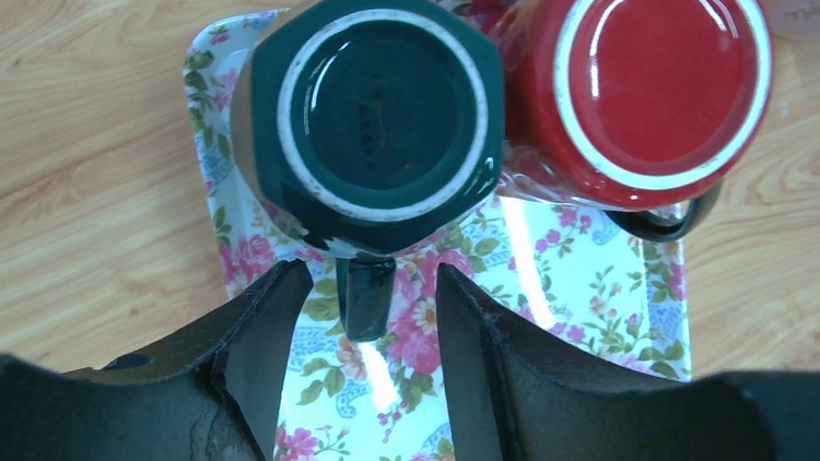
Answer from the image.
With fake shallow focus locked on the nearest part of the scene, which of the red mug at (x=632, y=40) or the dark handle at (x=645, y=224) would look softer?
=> The dark handle
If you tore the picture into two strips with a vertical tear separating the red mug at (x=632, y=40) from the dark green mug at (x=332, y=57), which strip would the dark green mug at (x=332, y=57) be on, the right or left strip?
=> Left
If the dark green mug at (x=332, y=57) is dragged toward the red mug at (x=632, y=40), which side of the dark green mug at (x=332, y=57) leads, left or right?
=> Right
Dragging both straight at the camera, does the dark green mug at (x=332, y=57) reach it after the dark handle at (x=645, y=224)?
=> No
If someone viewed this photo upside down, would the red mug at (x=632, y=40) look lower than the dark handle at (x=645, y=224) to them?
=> Yes
